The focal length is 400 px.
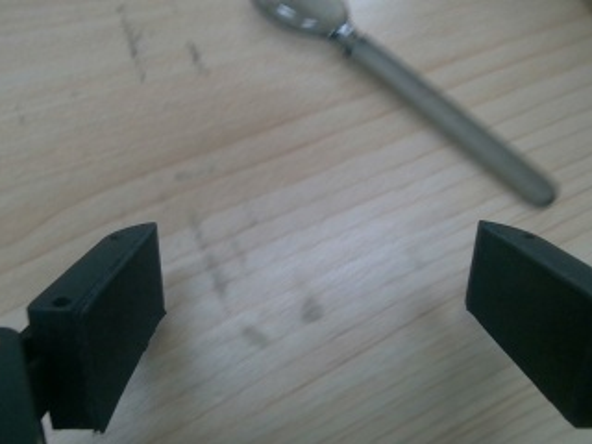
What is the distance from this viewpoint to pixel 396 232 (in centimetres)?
12.5

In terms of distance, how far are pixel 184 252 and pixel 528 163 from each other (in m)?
0.12

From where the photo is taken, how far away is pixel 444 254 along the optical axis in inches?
4.85

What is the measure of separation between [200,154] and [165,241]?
32 mm

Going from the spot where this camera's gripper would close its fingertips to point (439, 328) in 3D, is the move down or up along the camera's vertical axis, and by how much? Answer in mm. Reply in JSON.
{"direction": "down", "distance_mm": 23}

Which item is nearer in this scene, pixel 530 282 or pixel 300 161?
pixel 530 282

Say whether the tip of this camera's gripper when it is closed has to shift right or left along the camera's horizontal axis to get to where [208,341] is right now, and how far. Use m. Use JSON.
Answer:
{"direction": "left", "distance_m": 0.028}

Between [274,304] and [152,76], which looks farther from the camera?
[152,76]

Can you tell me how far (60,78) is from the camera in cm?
13.9

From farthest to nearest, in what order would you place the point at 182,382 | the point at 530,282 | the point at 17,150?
the point at 17,150
the point at 182,382
the point at 530,282

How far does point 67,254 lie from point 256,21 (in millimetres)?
114

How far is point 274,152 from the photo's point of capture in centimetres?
13.4

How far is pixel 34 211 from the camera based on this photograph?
0.385 feet

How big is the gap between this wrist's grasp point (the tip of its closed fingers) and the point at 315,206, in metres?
0.02

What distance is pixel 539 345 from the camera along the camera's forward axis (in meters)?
0.08

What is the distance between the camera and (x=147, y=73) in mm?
144

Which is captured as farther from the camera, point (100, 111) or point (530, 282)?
point (100, 111)

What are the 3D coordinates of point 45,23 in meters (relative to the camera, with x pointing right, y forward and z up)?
(-0.099, 0.150, 0.078)

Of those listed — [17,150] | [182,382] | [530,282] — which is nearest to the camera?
[530,282]

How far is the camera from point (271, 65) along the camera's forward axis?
0.493 feet

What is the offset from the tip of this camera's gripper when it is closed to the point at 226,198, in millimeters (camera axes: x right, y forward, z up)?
(-26, 12, 14)

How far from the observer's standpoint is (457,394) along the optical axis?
10.7 centimetres

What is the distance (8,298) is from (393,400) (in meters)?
0.11

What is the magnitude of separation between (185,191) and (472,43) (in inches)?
5.03

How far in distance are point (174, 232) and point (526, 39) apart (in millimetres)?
158

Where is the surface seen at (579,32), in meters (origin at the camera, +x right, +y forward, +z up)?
(0.116, 0.171, 0.078)

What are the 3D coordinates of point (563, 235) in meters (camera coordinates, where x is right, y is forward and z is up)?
(0.083, 0.129, -0.004)
